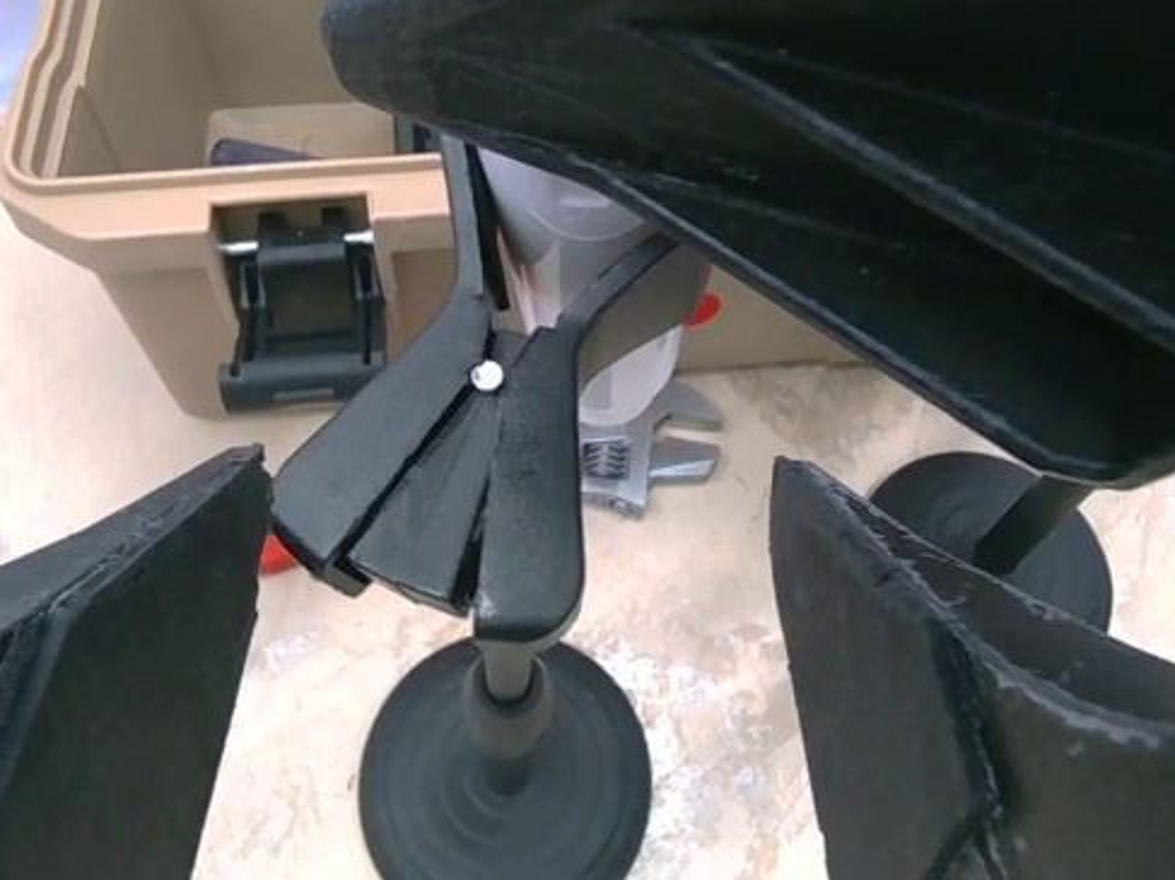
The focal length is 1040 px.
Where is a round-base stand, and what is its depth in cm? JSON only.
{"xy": [478, 816], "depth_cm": 37.6}
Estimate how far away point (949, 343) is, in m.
0.084
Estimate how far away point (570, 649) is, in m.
0.413
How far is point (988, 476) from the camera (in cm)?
46.7
